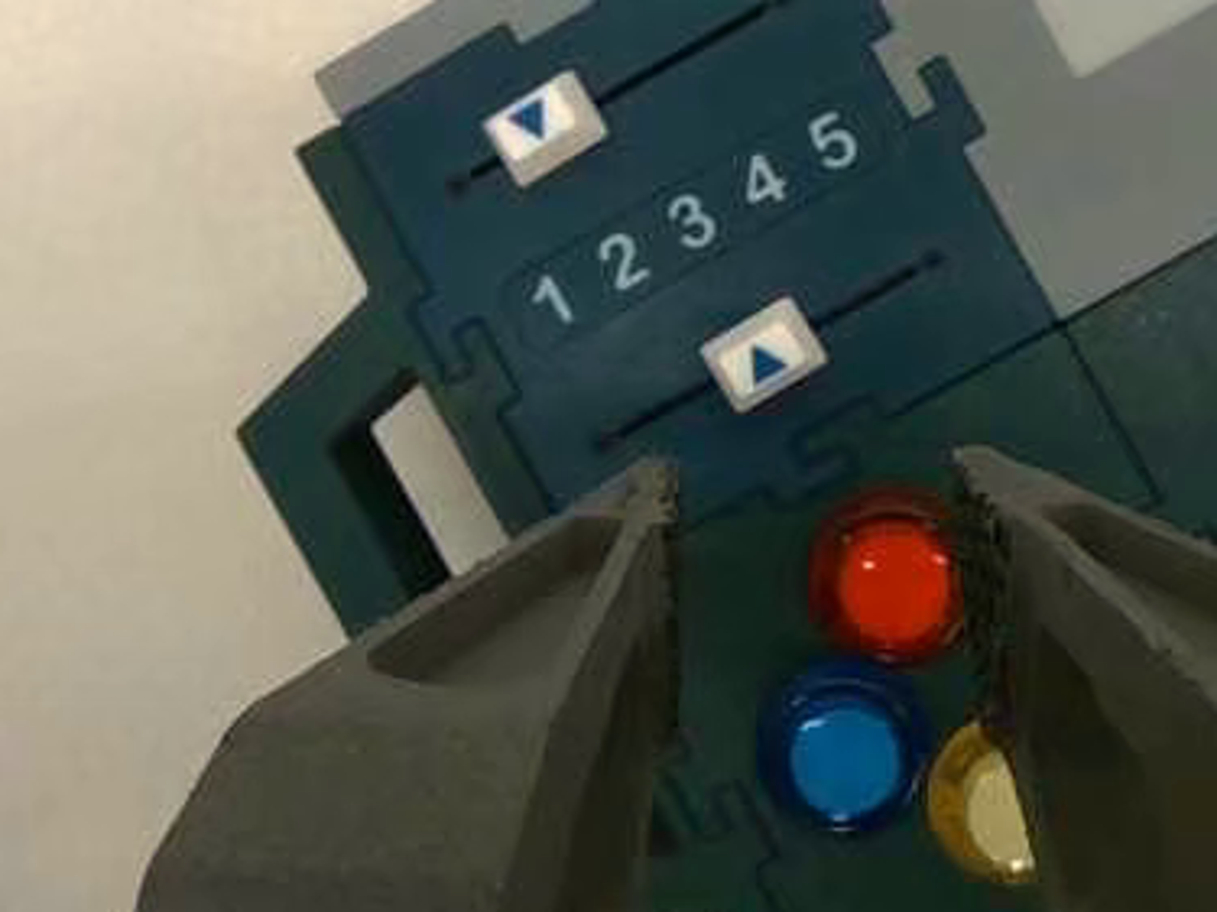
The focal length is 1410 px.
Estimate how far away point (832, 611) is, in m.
0.257
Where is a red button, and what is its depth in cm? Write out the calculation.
Pixel: (887, 576)
Opposite edges: (885, 491), (885, 660)
Size in pixels = 660 - 491 = 169 px
Physical size: about 3.0 cm
Distance from the camera = focal length * physical size / size in pixels = 1410 * 3.0 / 169 = 25.0 cm
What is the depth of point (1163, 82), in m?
0.259
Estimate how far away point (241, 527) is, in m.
0.360
